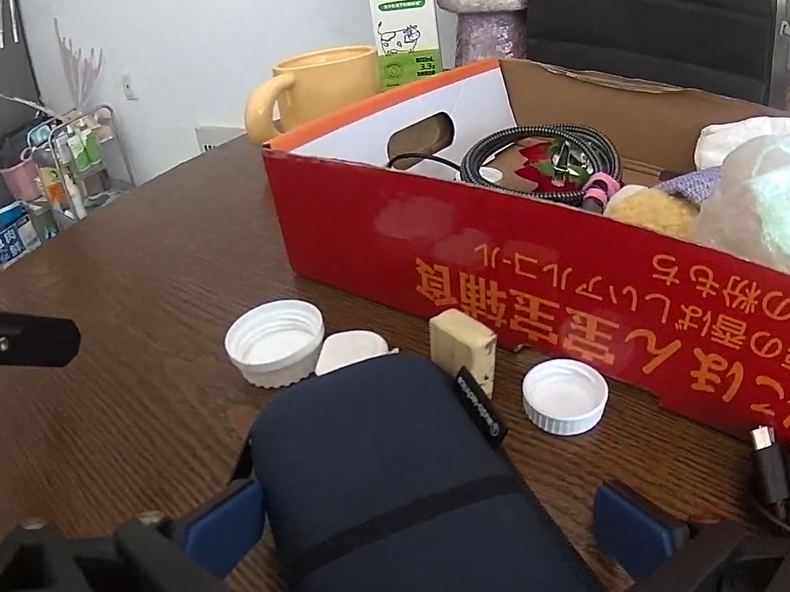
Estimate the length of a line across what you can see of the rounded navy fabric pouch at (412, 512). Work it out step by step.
Physical size ≈ 7.0 cm
Endpoints: (276, 553), (523, 479)
Apparent size = sqrt((523 - 276)^2 + (553 - 479)^2) = 258 px
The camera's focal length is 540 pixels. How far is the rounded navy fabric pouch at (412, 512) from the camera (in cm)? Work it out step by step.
Distance from the camera = focal length * physical size / apparent size = 540 * 7.0 / 258 = 14.7 cm
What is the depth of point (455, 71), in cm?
32.8
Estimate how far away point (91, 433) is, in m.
0.202
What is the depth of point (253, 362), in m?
0.210
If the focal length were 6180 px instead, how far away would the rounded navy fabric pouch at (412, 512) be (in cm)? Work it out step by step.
Distance from the camera = focal length * physical size / apparent size = 6180 * 7.0 / 258 = 167.7 cm
